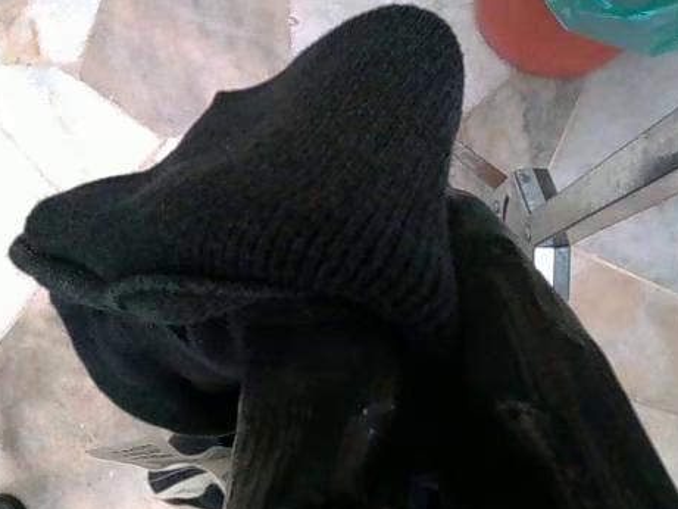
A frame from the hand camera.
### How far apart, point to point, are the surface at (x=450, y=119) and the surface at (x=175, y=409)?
Somewhere around 8.0 cm.

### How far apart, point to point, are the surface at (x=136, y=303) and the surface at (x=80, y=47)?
Somewhere around 79.6 cm.

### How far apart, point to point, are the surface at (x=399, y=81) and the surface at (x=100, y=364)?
Somewhere around 8.2 cm.

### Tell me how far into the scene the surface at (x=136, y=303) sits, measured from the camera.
I'd estimate 6.7 cm.

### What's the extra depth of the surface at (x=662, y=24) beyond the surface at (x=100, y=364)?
About 38.3 cm further away.

